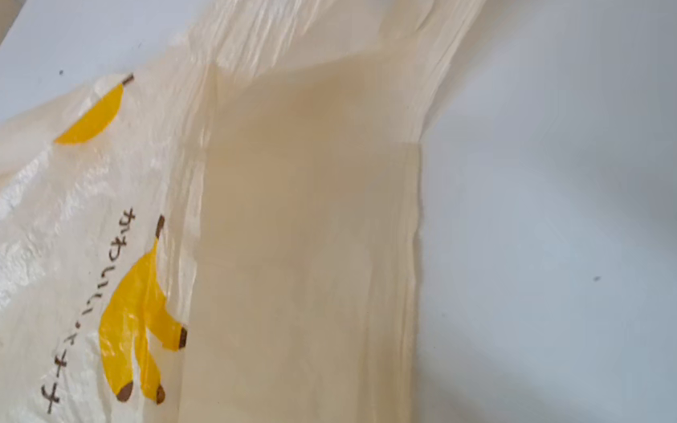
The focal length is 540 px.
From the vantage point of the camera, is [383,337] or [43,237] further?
[383,337]

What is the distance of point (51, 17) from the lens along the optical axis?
50.1 centimetres

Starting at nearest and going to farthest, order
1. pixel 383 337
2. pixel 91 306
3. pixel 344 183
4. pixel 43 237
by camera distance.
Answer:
1. pixel 91 306
2. pixel 43 237
3. pixel 383 337
4. pixel 344 183

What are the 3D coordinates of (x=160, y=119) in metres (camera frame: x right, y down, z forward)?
(-0.074, -0.036, 0.215)

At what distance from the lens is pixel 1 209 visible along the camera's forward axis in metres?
0.228

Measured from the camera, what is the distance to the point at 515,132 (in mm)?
268

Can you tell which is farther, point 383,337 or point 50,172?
point 383,337

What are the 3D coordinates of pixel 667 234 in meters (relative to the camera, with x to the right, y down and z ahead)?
(0.120, 0.009, 0.233)

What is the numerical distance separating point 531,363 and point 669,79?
0.121 metres

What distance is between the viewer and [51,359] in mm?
191

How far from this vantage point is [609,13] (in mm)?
270

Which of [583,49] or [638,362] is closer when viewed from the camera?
[638,362]

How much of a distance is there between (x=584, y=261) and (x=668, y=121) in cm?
6.1

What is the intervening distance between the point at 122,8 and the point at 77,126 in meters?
0.264

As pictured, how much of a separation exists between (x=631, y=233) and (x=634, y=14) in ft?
0.304

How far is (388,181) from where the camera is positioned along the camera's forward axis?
28.6cm

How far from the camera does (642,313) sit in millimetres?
227

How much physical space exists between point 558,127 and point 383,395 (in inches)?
5.31

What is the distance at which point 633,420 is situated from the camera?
0.217 m

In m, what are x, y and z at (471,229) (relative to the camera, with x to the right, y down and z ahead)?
(0.057, 0.008, 0.262)

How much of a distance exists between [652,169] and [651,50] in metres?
0.051

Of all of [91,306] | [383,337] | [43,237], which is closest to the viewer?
[91,306]

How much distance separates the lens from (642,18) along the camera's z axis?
263 millimetres
